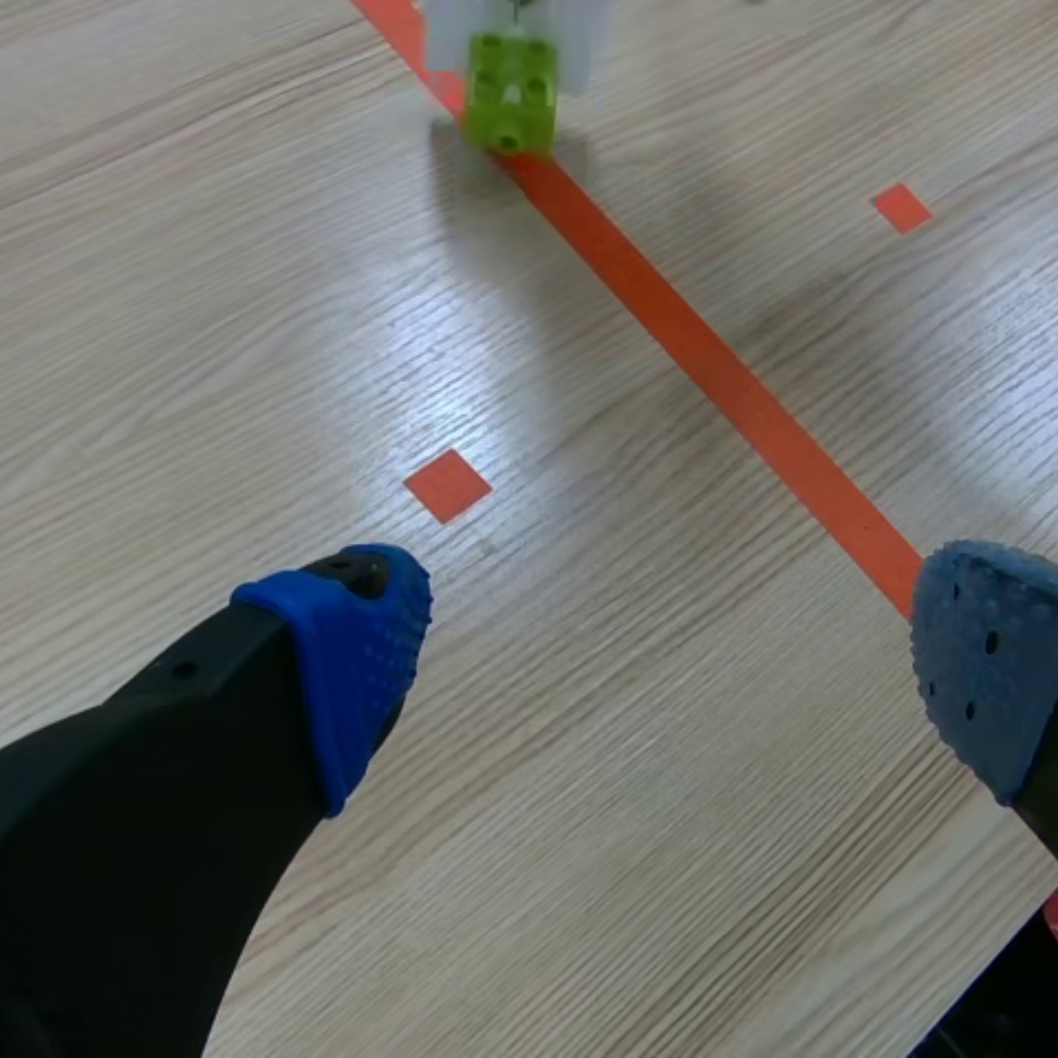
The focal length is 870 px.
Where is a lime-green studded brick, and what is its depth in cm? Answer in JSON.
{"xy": [510, 120], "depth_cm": 30.2}
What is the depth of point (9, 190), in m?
0.291
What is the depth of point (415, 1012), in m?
0.221
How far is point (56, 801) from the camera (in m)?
0.065
